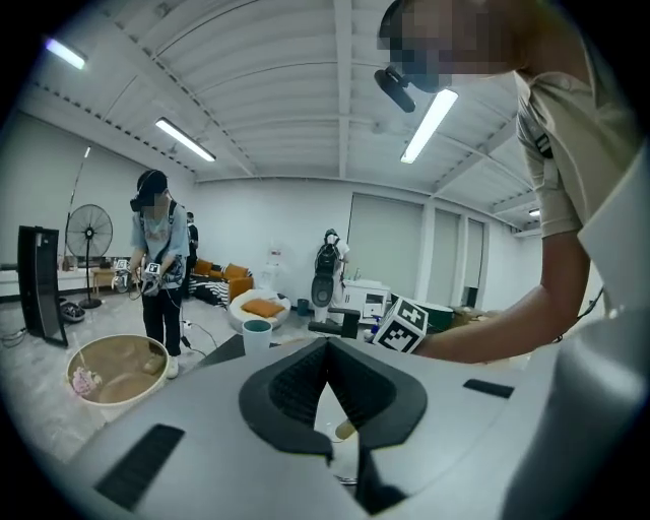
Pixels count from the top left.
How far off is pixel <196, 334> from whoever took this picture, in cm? Depth: 145.2cm.
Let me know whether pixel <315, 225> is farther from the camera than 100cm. yes
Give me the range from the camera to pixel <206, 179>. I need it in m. Around 3.064m.
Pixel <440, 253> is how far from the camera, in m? About 2.874m from the camera.
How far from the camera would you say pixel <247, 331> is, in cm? I'd estimate 34.9cm.
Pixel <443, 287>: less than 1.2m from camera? no
